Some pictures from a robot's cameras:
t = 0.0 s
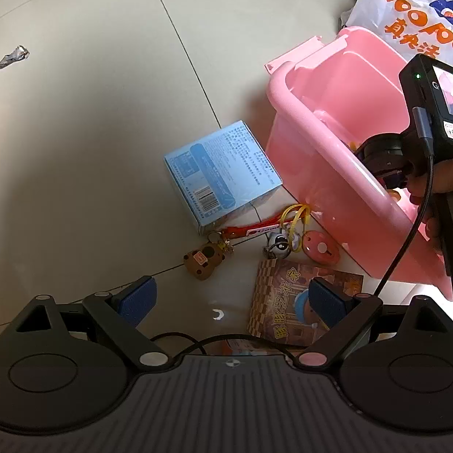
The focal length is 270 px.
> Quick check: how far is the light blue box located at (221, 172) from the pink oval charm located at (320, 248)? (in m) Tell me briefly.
Best guess: 0.155 metres.
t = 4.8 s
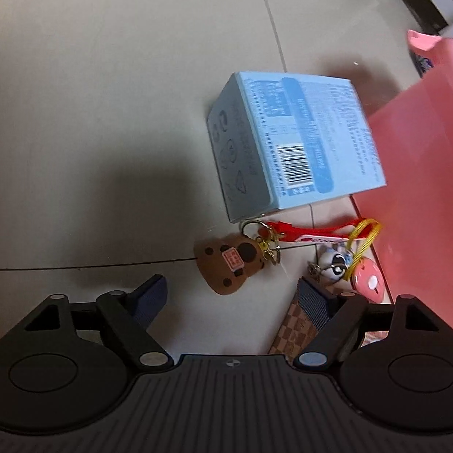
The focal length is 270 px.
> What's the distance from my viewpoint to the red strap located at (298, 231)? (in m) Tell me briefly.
Maybe 0.197 metres.
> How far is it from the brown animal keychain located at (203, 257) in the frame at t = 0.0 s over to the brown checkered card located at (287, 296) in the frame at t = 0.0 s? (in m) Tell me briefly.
It's about 0.095 metres.
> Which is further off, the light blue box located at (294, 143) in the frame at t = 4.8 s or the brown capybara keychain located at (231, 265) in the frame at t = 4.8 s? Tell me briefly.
The brown capybara keychain lies farther out.
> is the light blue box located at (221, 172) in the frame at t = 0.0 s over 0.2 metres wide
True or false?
False.
